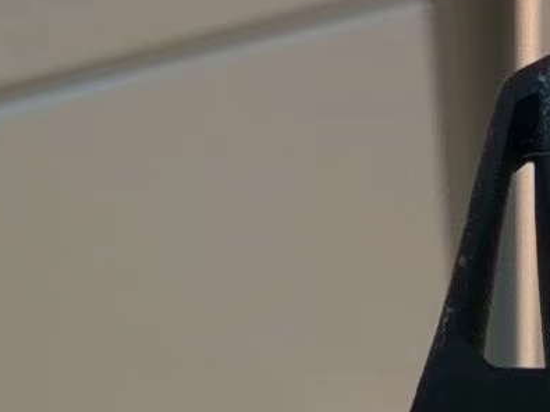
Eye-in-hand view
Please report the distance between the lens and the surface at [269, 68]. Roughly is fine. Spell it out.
two hundred fifty-seven millimetres
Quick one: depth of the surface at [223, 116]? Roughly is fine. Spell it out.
two hundred sixty-five millimetres
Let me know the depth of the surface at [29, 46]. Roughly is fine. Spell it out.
two hundred thirty-seven millimetres
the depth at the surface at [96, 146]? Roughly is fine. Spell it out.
two hundred sixty-two millimetres
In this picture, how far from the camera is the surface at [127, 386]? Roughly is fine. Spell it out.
three hundred forty-two millimetres
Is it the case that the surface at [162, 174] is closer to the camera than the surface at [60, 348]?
yes
